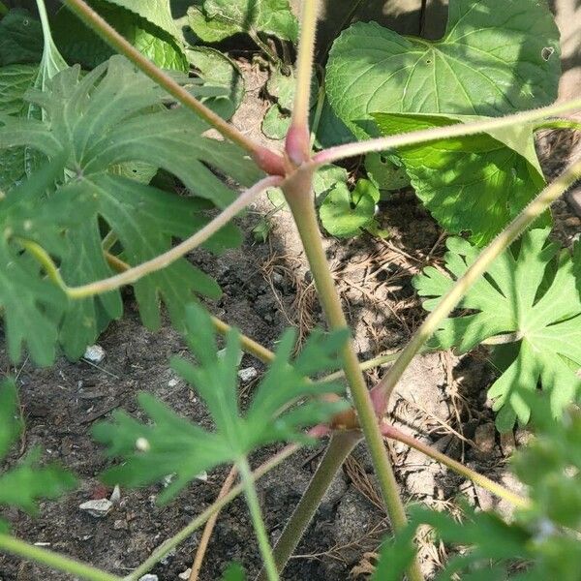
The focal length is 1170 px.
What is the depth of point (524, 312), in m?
0.462
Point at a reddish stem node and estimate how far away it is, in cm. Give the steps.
Position in the image: (298, 144)
Edge pixels: (297, 125), (298, 166)
Apparent span = sqrt((298 - 297)**2 + (166 - 125)**2) = 41 px
Actual span ~ 1.1 cm
Depth = focal length * actual span / apparent span = 1170 * 1.1 / 41 = 31.4 cm
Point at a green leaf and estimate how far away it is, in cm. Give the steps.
Position in the image: (224, 409)
Edge pixels: (104, 476), (344, 341)
Apparent span = sqrt((344 - 104)**2 + (476 - 341)**2) = 275 px
Actual span ~ 6.0 cm
Depth = focal length * actual span / apparent span = 1170 * 6.0 / 275 = 25.5 cm
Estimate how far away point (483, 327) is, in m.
0.456
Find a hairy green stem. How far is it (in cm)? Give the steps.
Position in the image: (207, 514)
Edge pixels: (116, 580), (296, 444)
Apparent span = sqrt((296 - 116)**2 + (580 - 444)**2) = 226 px
Actual span ~ 6.2 cm
Depth = focal length * actual span / apparent span = 1170 * 6.2 / 226 = 32.1 cm
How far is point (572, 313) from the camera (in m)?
0.463
